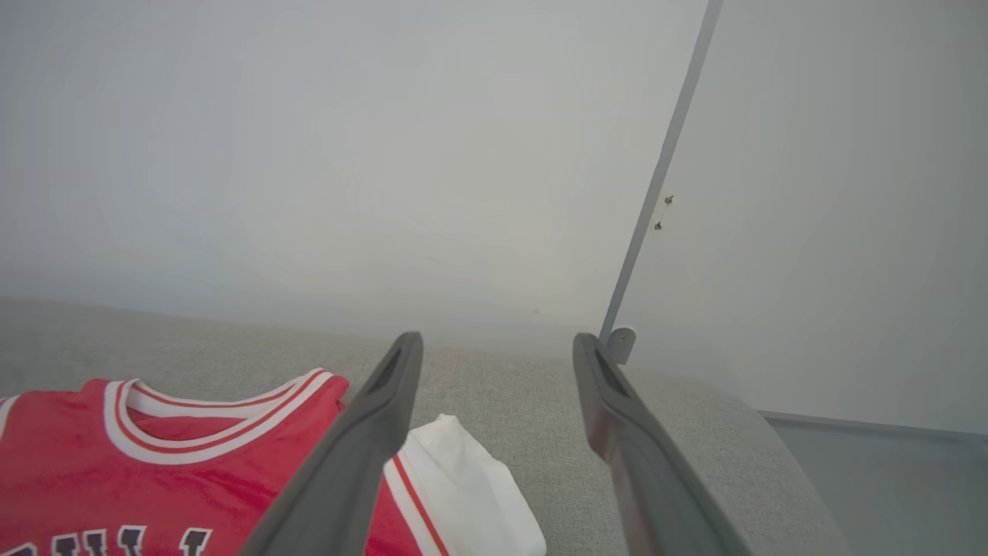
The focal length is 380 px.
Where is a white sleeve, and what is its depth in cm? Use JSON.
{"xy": [451, 483], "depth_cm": 25.2}
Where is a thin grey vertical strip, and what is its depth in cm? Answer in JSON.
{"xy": [639, 228], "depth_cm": 46.1}
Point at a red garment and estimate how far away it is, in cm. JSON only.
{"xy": [145, 473], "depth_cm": 23.3}
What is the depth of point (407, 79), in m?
0.37
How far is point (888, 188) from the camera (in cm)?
48.9
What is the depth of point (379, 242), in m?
0.47
